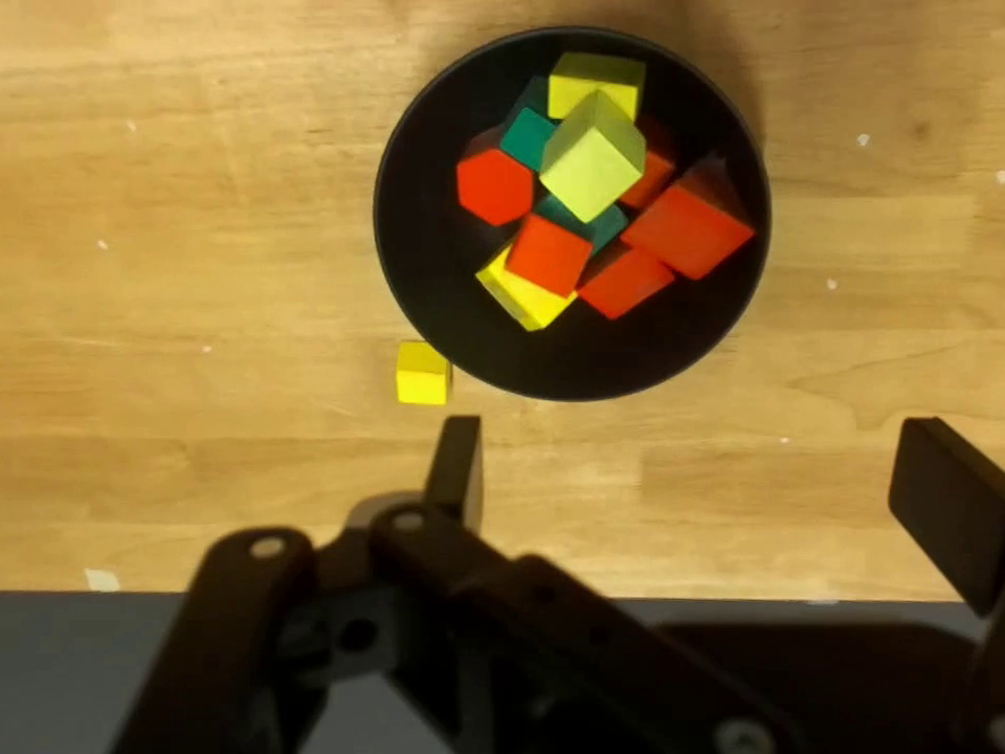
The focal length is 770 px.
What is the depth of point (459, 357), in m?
0.373
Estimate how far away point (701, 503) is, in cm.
50.4
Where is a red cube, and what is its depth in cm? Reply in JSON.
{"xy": [495, 190], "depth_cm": 35.6}
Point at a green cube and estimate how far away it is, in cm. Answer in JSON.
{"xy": [527, 138], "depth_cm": 33.6}
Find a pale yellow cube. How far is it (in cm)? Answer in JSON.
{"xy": [590, 178], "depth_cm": 31.0}
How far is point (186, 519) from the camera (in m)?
0.536
